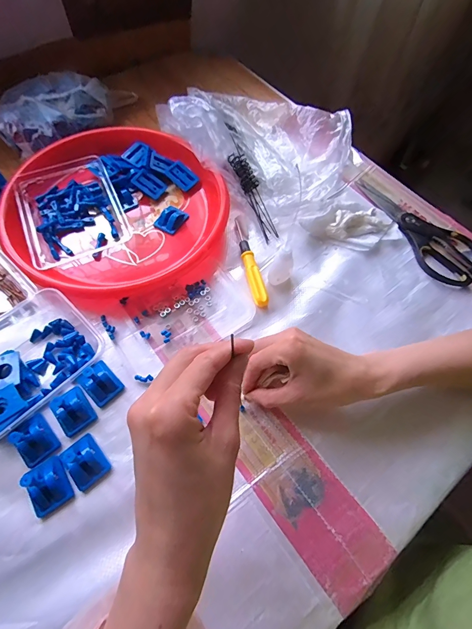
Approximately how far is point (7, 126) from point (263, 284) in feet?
1.445

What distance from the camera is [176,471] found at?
176 millimetres

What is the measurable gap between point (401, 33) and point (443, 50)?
147 mm

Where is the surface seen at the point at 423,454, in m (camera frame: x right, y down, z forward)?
(0.194, 0.145, 0.338)

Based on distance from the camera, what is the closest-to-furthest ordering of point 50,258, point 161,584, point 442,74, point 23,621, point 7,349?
point 161,584 → point 23,621 → point 7,349 → point 50,258 → point 442,74

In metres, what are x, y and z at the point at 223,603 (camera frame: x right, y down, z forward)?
(-0.011, 0.248, 0.280)

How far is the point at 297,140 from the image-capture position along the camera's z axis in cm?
48.1

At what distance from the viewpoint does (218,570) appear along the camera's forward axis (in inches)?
11.35

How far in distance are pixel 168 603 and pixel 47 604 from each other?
0.617ft

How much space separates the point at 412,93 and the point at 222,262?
1.304 meters

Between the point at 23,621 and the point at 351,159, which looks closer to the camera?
the point at 23,621

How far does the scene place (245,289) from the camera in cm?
42.8

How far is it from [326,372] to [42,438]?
0.288 metres

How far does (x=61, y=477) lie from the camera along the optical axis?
314 millimetres

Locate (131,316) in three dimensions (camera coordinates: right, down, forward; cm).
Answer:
(-13.0, 0.2, 40.7)

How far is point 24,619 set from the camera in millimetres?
272

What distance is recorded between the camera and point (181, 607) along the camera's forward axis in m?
0.175

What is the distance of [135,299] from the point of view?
0.414 m

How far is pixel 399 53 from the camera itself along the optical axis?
1.142m

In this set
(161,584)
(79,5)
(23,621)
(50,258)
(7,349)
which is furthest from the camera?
(79,5)

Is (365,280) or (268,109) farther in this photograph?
(268,109)

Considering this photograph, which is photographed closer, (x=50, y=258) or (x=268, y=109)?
(x=50, y=258)

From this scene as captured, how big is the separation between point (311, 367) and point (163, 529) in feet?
0.595
